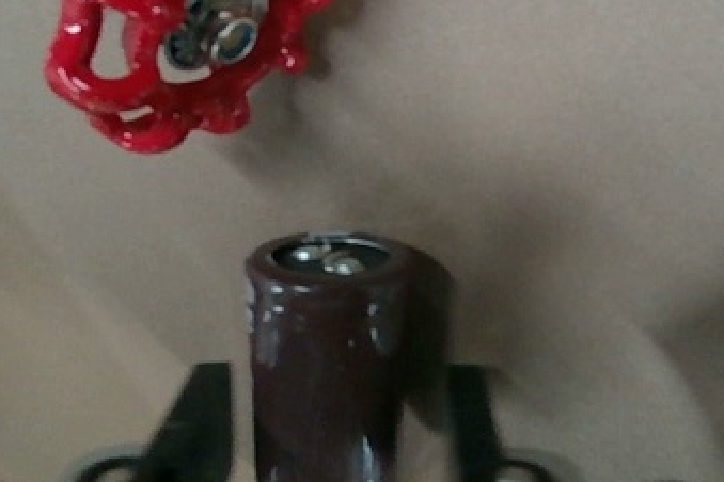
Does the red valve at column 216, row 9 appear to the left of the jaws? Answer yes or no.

Yes.

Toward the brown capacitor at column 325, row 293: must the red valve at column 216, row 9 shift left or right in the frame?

right

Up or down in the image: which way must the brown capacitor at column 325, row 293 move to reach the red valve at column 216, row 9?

up

